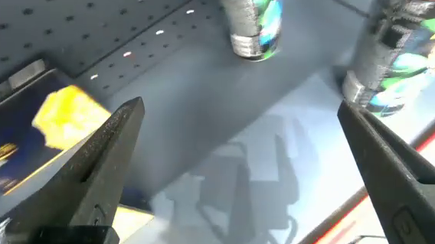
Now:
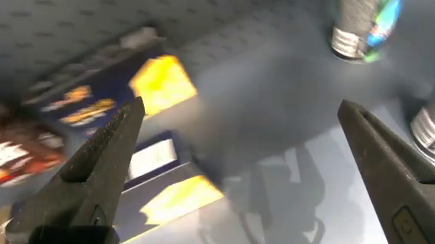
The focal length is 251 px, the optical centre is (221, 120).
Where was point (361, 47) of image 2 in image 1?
[257, 46]
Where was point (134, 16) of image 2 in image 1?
[17, 51]
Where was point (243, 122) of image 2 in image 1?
[164, 136]
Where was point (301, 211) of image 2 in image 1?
[230, 211]
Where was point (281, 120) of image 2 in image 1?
[200, 128]
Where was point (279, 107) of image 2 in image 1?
[197, 115]
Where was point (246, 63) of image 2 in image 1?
[159, 77]
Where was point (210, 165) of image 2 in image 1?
[138, 188]
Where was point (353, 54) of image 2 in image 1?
[254, 54]
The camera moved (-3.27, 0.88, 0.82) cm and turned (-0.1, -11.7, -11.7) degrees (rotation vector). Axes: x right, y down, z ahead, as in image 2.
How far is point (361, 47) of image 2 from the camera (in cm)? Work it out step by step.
In image 1: (257, 46)
Lens distortion: small
With the camera's turn undone = (257, 46) rotated by (0.1, 11.7, 11.7) degrees = (327, 56)
Parallax in x = 327 − 361 = -34 px
Pixels from centre = 327 − 221 = 106 px
Depth = (focal length × move right − pixels from centre × move ahead) ÷ parallax = (251 × (-3.27) − 106 × 0.82) ÷ (-34) = (-820.77 − 86.92) ÷ (-34) = -907.69 ÷ (-34) = 26.7 cm
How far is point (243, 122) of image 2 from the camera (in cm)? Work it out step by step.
In image 1: (164, 136)
Lens distortion: small
With the camera's turn undone = (164, 136) rotated by (0.1, 11.7, 11.7) degrees = (214, 129)
Parallax in x = 214 − 243 = -29 px
Pixels from centre = 214 − 221 = -7 px
Depth = (focal length × move right − pixels from centre × move ahead) ÷ parallax = (251 × (-3.27) − (-7) × 0.82) ÷ (-29) = (-820.77 − (-5.74)) ÷ (-29) = -815.03 ÷ (-29) = 28.1 cm
